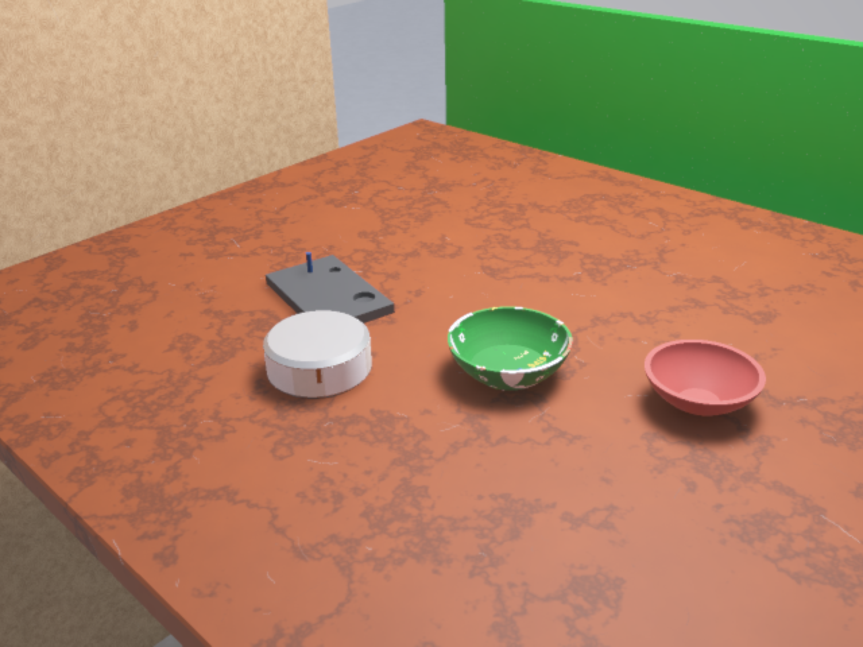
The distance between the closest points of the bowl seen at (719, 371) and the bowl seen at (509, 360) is 56 millimeters.
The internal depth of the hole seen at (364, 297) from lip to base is 6 millimeters.
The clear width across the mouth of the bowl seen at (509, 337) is 93 millimeters.
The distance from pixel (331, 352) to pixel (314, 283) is 164 millimeters.
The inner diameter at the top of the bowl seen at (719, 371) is 77 millimeters.
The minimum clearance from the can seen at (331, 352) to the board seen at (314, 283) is 10 millimeters.
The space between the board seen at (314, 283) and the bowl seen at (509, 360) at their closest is 90 millimeters.
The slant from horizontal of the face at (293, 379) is 90°.
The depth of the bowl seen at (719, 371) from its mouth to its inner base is 27 millimeters.
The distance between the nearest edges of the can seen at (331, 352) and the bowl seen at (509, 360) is 62 millimeters.
